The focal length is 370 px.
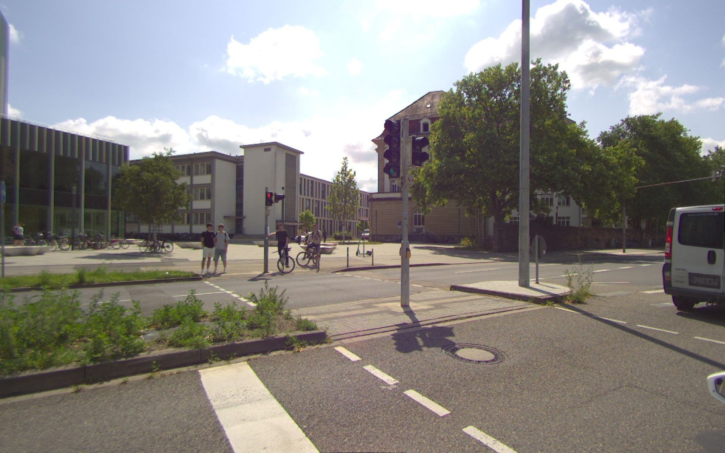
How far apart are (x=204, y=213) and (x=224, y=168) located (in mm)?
7060

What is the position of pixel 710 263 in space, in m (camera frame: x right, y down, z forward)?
(5.73, 0.55, 6.18)

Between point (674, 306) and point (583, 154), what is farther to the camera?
point (583, 154)

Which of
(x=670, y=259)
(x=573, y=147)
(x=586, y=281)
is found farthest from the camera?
(x=573, y=147)

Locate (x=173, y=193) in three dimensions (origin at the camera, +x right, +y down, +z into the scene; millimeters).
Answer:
(-11401, -2061, 22090)

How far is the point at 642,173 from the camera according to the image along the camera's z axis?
151ft

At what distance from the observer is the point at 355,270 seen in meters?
14.5

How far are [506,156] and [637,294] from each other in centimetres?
2155

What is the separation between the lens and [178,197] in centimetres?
2167

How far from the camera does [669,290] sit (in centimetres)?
658

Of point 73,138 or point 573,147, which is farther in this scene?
point 73,138

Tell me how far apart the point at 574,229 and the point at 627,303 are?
3429cm

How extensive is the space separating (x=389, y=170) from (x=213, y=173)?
4725 centimetres

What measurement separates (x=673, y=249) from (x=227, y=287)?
9.85 meters

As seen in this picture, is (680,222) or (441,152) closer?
(680,222)

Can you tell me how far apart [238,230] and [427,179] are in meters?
31.7

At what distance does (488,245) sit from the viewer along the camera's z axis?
32.3 m

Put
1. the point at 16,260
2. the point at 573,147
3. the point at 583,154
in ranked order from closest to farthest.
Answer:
the point at 16,260 < the point at 583,154 < the point at 573,147

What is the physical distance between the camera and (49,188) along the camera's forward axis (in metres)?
33.6

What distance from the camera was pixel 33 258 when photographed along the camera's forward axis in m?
16.0

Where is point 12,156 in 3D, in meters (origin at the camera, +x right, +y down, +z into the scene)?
(-29.58, -5.90, 31.16)

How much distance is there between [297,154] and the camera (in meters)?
55.1

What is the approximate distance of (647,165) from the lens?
1815 inches
